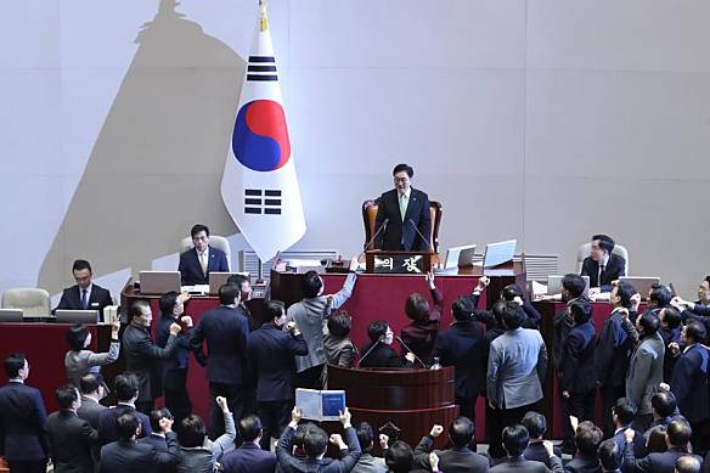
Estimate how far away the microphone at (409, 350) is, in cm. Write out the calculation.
Opposite edges: (395, 337), (427, 368)
True size across the line of sight ≈ 32.6 cm
Size in pixels = √((427 − 395)² + (368 − 337)²) = 45 px
Focal length ≈ 2510 px
Depth = focal length × true size ÷ size in pixels = 2510 × 32.6 ÷ 45 = 1818.4 cm
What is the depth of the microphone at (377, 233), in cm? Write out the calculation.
Opposite edges: (386, 218), (368, 250)
True size across the line of sight ≈ 31.6 cm
Size in pixels = √((386 − 368)² + (250 − 218)²) = 37 px
Depth = focal length × true size ÷ size in pixels = 2510 × 31.6 ÷ 37 = 2143.7 cm
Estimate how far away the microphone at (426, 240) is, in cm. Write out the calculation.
Opposite edges: (429, 220), (429, 252)
True size across the line of sight ≈ 27.1 cm
Size in pixels = 252 − 220 = 32 px
Depth = focal length × true size ÷ size in pixels = 2510 × 27.1 ÷ 32 = 2125.7 cm
